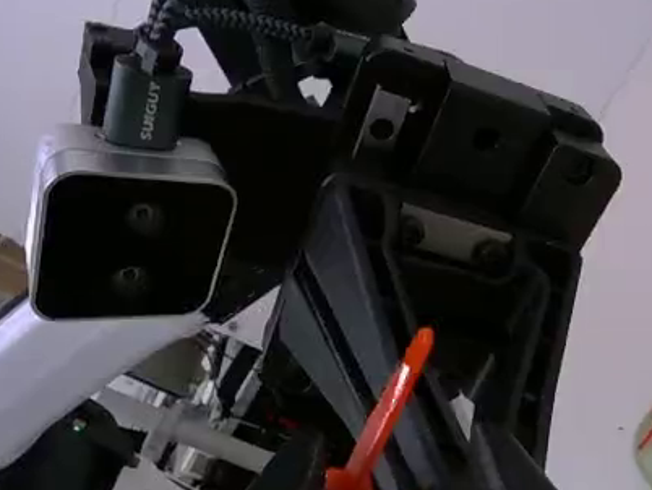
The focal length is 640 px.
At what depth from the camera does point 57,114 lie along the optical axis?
81.7 centimetres

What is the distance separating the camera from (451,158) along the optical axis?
15.3 cm

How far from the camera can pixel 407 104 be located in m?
0.15

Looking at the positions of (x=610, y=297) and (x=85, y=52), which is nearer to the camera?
(x=85, y=52)

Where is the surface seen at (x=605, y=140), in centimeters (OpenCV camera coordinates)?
(35.9, -13.4, 78.1)

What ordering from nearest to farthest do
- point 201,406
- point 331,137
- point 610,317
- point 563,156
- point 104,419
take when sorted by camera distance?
point 563,156
point 331,137
point 104,419
point 610,317
point 201,406

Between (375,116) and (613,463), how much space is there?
19.56 inches

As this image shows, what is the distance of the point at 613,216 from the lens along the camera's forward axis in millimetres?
693

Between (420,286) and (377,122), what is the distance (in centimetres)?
4.2

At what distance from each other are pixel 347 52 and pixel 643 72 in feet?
2.35

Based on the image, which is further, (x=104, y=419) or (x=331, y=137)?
(x=104, y=419)

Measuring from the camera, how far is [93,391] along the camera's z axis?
33.3 cm

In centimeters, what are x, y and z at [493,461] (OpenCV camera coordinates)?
(2.1, 2.6, 7.7)

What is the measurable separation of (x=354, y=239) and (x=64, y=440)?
1.102ft

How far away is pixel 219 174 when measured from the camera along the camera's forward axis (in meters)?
0.15

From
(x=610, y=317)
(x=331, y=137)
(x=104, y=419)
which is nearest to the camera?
(x=331, y=137)

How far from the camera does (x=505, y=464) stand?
0.246 ft

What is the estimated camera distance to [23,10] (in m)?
0.77

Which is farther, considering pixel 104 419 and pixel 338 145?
pixel 104 419

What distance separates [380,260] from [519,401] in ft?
0.13

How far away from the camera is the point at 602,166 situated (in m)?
0.14

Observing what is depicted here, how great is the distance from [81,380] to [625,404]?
45.3 cm

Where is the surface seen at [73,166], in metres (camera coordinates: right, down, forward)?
(-0.052, -0.017, 0.139)
